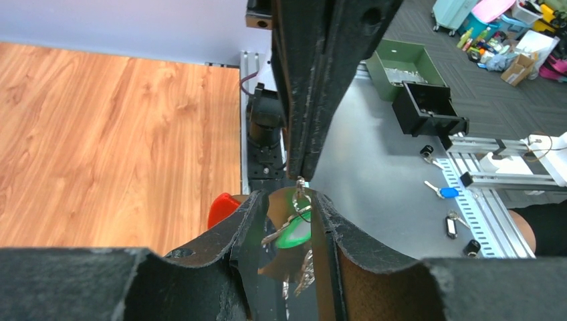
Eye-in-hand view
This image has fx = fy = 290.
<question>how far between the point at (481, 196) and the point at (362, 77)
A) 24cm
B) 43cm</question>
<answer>B)</answer>
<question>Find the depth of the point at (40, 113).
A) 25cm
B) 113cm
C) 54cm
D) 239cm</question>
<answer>C)</answer>
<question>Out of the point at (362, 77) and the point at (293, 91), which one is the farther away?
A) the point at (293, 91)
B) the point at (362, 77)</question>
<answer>B)</answer>
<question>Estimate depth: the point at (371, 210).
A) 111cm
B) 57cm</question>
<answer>B)</answer>
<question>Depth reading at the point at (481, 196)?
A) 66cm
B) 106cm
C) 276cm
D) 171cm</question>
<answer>A)</answer>
